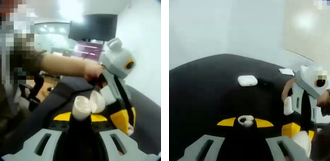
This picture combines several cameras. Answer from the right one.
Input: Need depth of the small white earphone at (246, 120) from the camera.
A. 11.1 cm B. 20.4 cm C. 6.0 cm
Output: A.
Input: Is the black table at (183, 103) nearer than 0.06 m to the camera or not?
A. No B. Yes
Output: A.
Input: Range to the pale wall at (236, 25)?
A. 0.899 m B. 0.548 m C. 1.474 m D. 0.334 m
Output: B.
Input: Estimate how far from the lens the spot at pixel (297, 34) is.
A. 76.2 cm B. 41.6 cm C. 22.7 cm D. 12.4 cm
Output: B.
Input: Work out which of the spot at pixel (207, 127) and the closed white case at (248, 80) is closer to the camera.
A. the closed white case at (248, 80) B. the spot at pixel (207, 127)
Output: B.
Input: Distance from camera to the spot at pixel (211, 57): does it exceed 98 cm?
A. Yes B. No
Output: B.
